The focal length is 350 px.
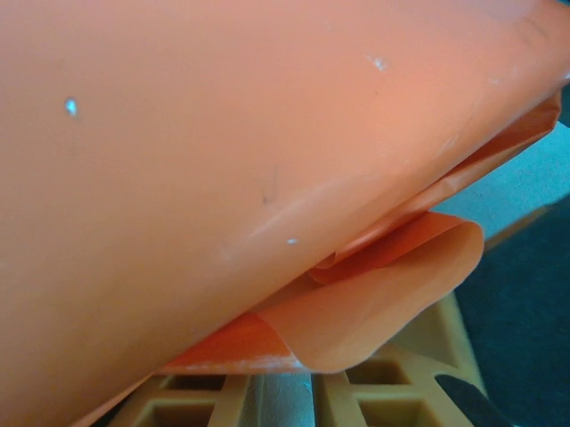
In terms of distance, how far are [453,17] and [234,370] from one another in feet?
0.255

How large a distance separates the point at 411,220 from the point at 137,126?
60 millimetres

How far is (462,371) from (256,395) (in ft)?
0.175

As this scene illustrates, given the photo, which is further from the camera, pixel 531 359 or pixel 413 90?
pixel 531 359

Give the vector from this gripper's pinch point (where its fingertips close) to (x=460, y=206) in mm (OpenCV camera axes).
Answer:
(85, -36, 71)

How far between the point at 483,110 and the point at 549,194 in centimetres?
16.3

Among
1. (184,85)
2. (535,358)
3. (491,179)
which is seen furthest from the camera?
(491,179)

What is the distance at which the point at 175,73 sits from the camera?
0.054m

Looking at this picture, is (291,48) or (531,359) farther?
(531,359)

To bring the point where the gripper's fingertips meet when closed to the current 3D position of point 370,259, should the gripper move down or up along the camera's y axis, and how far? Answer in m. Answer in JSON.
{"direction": "up", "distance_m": 0.024}

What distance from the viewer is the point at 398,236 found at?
0.079 metres

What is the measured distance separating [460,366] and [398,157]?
0.063m

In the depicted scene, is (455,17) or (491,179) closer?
(455,17)

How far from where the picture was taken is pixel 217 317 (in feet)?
0.192

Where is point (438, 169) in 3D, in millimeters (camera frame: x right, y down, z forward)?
(29, -8, 65)

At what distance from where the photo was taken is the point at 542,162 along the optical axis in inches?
7.75

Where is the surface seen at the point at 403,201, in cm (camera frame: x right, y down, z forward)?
(2.3, -0.2, 6.6)

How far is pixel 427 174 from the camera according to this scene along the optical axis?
6.4 cm

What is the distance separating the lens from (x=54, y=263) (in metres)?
0.047

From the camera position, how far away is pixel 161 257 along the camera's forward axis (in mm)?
51

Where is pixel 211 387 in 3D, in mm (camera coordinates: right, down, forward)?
(-14, 36, 70)

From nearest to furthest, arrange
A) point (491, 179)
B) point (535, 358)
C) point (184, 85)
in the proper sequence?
point (184, 85) → point (535, 358) → point (491, 179)

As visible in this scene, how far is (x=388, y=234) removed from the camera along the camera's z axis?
0.261 ft

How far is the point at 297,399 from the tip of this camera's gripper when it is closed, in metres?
0.031

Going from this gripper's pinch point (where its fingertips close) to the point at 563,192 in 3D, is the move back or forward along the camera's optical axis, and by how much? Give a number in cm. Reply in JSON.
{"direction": "forward", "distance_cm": 9.6}

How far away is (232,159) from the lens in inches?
2.10

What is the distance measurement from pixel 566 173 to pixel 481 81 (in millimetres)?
186
